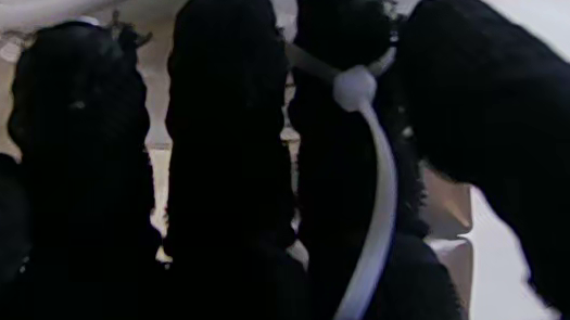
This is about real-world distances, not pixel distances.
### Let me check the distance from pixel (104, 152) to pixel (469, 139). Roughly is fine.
0.05 m.

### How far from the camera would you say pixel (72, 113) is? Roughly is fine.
0.09 m.

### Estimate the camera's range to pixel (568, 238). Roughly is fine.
0.07 m.

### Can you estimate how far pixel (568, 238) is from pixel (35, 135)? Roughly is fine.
0.07 m.

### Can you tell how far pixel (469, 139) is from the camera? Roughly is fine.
0.08 m.

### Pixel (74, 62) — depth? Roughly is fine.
0.09 m.

